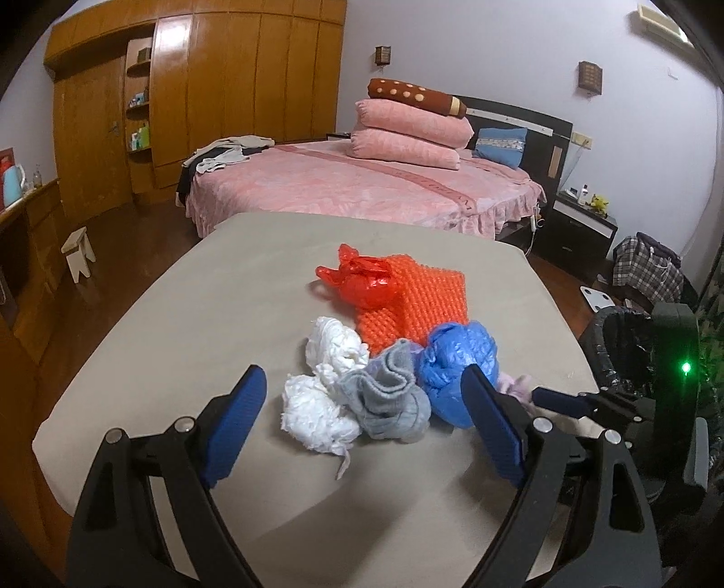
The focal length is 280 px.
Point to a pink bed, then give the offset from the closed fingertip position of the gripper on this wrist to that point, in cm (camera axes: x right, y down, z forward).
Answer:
[362,185], offset (-0.6, -41.2, 76.3)

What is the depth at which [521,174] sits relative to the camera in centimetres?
155.7

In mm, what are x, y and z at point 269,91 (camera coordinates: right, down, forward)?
(-1082, -2327, 2382)

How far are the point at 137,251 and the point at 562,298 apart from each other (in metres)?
2.709

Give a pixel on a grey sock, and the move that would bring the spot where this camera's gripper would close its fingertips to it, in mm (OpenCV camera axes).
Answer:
(389, 393), offset (14, 19, 16)

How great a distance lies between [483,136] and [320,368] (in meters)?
2.281

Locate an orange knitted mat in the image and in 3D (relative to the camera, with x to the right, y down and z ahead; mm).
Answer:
(412,303), at (45, 6, 261)

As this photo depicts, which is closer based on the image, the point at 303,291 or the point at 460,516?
the point at 460,516

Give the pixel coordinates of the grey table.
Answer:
[189, 326]

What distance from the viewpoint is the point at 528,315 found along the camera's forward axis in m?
0.317

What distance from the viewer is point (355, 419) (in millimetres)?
168

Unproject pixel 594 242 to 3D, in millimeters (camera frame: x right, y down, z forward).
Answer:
(1482, -350, 1310)

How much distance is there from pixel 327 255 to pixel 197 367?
0.239 meters

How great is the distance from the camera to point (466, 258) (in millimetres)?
428

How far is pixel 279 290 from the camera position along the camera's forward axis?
320mm

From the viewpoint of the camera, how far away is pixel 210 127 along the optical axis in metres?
2.190

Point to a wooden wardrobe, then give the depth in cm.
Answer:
(203, 104), 198.4 cm

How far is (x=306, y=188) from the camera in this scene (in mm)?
814

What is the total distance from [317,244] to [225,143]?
1543 millimetres

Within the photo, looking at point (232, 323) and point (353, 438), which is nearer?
point (353, 438)

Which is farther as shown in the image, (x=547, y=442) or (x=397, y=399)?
(x=397, y=399)

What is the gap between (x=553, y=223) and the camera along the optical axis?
151.1 centimetres

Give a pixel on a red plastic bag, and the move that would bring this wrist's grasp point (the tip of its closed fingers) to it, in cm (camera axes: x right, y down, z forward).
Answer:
(367, 282), offset (0.3, -4.9, 13.6)
